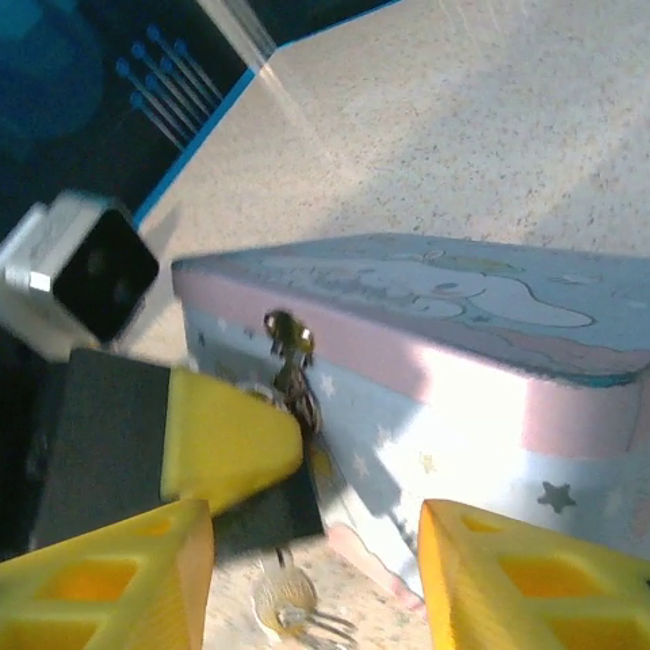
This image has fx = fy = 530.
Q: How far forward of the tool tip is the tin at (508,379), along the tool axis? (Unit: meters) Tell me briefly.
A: Approximately 0.016 metres.
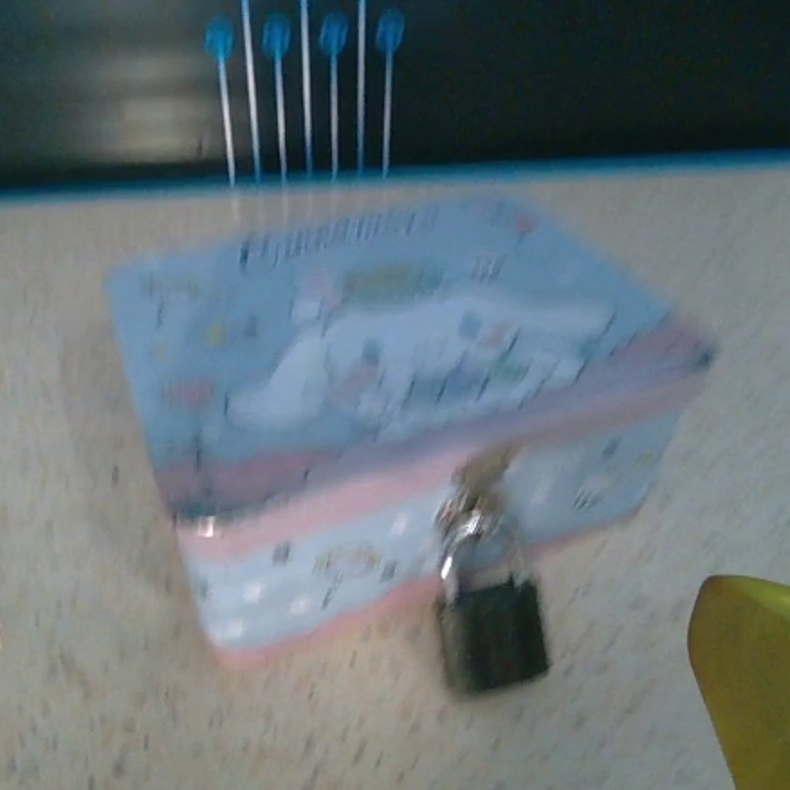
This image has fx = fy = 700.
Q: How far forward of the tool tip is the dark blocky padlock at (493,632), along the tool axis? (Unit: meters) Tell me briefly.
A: Approximately 0.077 metres.
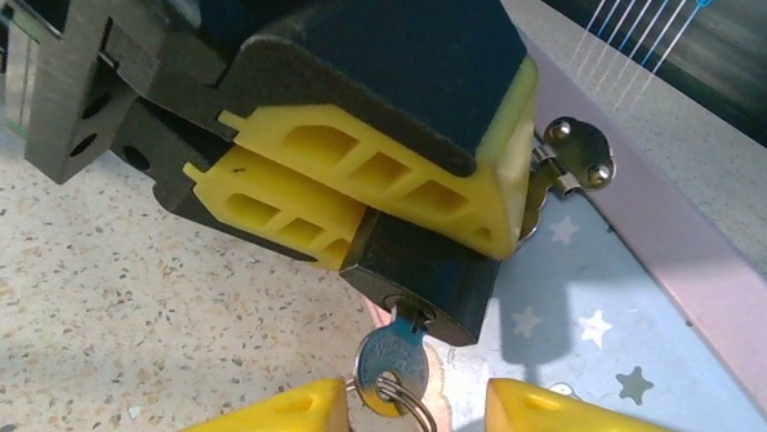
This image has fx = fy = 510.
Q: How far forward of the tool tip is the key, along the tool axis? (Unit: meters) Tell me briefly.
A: Approximately 0.008 metres.
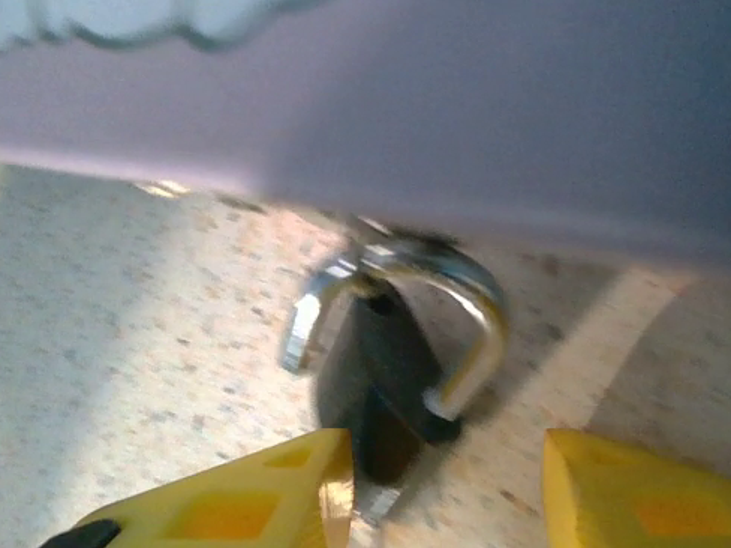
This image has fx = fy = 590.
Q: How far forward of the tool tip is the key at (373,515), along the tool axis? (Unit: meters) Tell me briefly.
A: Approximately 0.008 metres.
